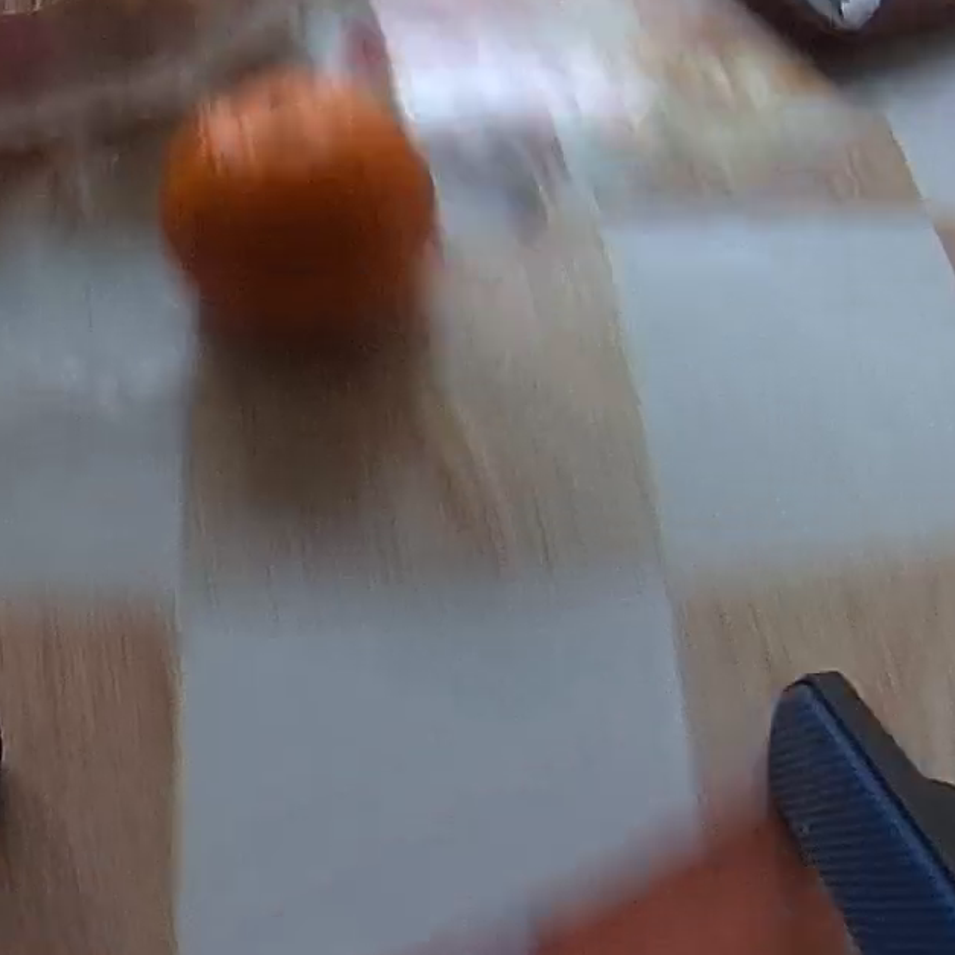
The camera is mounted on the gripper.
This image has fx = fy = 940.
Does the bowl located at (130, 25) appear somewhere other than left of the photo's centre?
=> No
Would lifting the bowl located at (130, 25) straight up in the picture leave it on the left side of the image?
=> Yes
